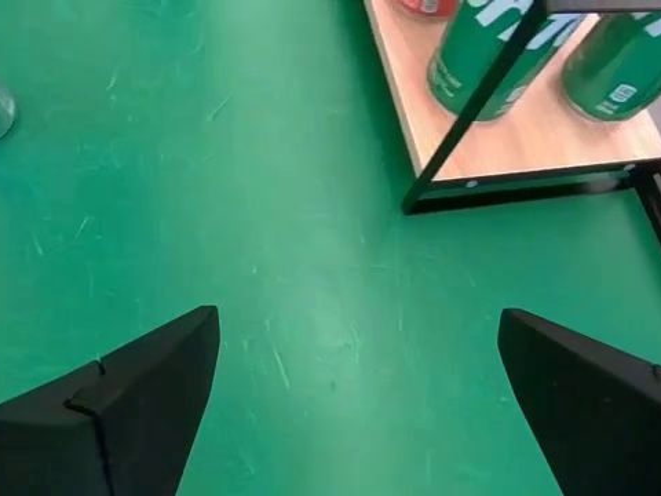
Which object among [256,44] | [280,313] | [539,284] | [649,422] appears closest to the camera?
[649,422]

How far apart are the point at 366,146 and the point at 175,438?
0.298 metres

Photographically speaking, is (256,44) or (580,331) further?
(256,44)

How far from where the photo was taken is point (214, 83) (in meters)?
0.349

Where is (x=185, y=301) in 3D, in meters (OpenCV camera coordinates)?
(-0.094, 0.034, 0.284)

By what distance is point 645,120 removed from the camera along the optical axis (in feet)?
1.129

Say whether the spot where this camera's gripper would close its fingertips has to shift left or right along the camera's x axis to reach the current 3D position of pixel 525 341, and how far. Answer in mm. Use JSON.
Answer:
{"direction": "right", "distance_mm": 34}

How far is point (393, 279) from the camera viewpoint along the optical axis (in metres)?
0.313

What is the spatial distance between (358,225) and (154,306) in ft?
0.491

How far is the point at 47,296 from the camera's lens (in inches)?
10.69

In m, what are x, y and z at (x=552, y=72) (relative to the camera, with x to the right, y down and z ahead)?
(0.171, -0.136, 0.344)

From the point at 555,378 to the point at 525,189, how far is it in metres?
0.305

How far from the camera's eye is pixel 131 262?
288 mm

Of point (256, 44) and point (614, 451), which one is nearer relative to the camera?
point (614, 451)

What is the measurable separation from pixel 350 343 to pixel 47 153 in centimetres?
24.9

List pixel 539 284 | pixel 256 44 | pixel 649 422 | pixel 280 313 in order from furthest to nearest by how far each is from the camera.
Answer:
pixel 256 44, pixel 539 284, pixel 280 313, pixel 649 422

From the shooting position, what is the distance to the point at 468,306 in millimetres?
315

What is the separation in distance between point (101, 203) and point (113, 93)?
9.4 centimetres

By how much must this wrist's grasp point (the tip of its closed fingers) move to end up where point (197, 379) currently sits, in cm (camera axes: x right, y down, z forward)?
(-3.6, 0.8, -1.9)

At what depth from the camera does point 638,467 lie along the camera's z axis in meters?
0.067

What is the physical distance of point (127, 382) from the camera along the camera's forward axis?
0.065m

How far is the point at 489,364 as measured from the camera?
0.302m

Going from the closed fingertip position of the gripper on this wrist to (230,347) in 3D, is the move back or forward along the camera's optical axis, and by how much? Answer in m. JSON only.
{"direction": "forward", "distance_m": 0.169}

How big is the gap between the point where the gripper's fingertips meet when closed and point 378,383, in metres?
0.190

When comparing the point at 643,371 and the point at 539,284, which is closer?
the point at 643,371

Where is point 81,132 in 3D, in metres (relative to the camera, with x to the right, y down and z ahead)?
(-0.181, -0.083, 0.316)

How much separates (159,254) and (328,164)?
13.9 cm
